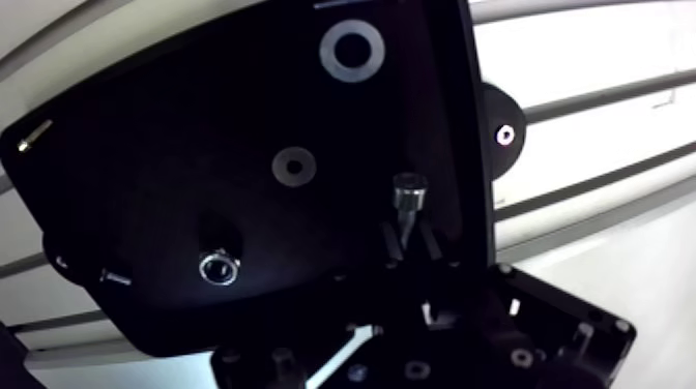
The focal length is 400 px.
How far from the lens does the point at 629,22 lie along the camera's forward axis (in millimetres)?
136

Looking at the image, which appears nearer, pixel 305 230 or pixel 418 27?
pixel 418 27

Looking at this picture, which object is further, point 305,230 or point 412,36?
point 305,230

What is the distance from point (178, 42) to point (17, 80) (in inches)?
3.39

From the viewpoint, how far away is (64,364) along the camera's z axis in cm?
22.0

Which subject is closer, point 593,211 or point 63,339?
point 593,211

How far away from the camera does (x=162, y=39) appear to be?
133 mm

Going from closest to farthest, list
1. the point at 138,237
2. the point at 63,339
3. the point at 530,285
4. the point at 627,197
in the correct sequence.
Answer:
the point at 530,285, the point at 138,237, the point at 627,197, the point at 63,339

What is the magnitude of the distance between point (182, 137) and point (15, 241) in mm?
138

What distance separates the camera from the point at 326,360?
12.3 centimetres

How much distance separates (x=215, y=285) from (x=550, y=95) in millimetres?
181

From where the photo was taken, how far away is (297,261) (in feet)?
0.598

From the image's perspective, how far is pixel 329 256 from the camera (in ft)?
0.594

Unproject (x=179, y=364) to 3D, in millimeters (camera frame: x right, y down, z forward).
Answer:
(-95, 103, 218)

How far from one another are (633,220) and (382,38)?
18.6cm

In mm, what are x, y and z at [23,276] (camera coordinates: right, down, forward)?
(-195, 49, 191)

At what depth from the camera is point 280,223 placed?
172mm

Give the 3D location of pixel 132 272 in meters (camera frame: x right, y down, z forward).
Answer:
(-0.101, 0.037, 0.179)

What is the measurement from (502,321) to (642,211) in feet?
0.563

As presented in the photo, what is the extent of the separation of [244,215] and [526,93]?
0.134m

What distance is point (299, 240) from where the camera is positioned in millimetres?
176

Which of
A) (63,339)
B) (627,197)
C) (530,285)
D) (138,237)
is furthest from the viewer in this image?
(63,339)

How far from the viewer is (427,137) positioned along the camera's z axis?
155 millimetres
